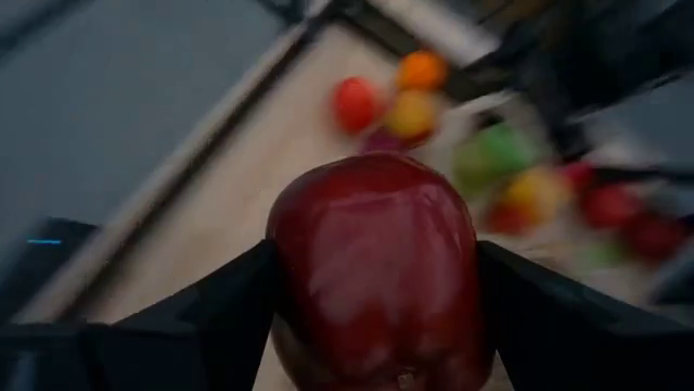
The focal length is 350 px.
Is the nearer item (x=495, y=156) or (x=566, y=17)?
(x=566, y=17)

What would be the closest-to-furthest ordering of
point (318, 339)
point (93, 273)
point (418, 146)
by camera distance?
point (318, 339) → point (93, 273) → point (418, 146)

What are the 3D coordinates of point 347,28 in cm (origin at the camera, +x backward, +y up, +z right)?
(-59.0, 28.7, -0.4)

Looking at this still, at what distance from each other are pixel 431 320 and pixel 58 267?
420 mm

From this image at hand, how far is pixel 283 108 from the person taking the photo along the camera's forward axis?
49.6cm

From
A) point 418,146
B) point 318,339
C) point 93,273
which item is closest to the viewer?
point 318,339

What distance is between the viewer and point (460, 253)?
0.09 m

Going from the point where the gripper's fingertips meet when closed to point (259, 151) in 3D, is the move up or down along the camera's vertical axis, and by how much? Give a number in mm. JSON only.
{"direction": "up", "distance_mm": 82}

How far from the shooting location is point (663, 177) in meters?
0.58

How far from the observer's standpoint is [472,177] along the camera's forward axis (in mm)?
535

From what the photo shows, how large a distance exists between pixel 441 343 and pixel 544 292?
26 millimetres

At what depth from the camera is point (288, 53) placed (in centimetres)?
53.5

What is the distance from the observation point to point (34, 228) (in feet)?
1.21

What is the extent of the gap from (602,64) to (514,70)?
87mm

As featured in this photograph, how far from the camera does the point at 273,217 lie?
105 millimetres

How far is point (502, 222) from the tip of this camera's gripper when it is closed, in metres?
0.49

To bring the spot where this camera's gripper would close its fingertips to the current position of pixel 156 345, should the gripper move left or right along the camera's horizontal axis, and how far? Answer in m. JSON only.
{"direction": "left", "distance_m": 0.037}

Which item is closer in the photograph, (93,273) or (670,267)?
(93,273)

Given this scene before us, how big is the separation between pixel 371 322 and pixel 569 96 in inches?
16.32

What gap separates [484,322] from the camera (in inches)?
3.68

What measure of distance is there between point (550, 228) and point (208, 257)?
0.53 meters

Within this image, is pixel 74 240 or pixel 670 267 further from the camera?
pixel 670 267

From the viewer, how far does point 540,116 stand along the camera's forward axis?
0.38 meters

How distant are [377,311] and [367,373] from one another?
0.047ft

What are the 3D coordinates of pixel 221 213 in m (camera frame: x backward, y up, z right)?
(-0.421, -0.017, -0.154)

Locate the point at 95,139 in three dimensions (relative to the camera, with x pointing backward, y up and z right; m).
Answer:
(-0.420, 0.072, -0.307)

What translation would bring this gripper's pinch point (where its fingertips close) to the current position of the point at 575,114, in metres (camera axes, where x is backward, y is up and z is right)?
(-0.259, 0.109, 0.229)
